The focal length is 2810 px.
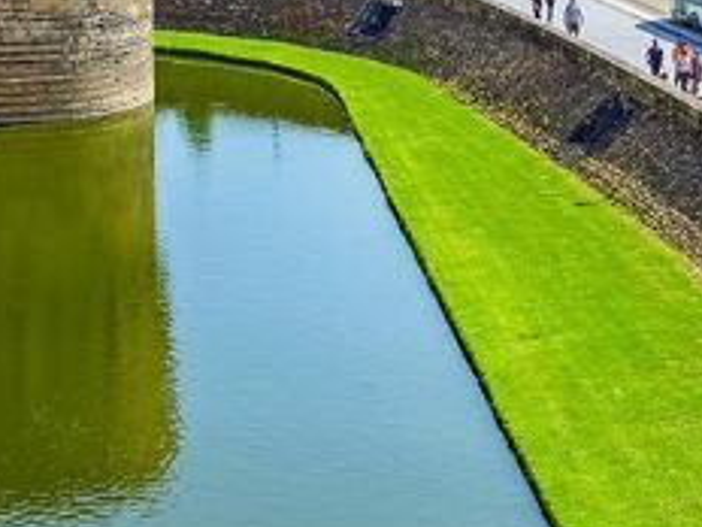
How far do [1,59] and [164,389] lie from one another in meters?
25.9

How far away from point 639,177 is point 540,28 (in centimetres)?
1435

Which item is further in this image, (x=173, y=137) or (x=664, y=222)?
(x=173, y=137)

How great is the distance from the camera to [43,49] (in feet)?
225

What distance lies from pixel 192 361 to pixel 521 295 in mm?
7168

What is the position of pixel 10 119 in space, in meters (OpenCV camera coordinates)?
(-8.26, -3.49, 68.33)

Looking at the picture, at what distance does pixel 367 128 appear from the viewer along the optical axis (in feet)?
224

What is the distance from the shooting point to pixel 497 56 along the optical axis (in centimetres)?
7373

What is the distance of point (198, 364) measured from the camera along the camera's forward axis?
4532cm

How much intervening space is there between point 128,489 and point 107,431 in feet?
9.89

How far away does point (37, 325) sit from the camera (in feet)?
158

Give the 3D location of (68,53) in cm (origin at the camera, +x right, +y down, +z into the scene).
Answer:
(-692, -514, 6880)

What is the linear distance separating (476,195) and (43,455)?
21211mm

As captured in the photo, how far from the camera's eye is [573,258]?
173ft

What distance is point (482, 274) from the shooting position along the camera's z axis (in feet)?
169

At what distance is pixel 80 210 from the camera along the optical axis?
58873 millimetres

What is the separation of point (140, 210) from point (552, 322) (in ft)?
45.9

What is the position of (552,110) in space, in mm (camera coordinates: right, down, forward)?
(4783, -3632, 66807)

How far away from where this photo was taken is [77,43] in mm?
68986
